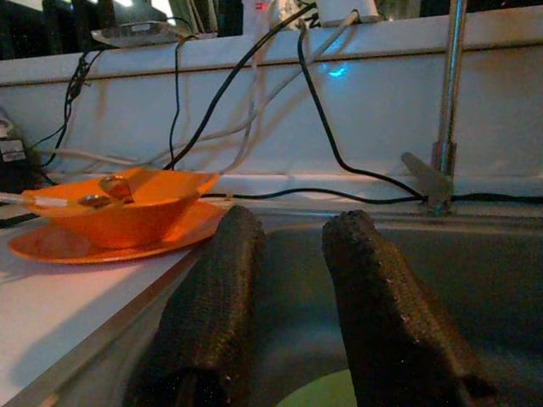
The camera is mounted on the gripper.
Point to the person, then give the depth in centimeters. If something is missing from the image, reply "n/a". n/a
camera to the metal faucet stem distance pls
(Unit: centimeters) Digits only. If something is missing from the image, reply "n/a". 37.7
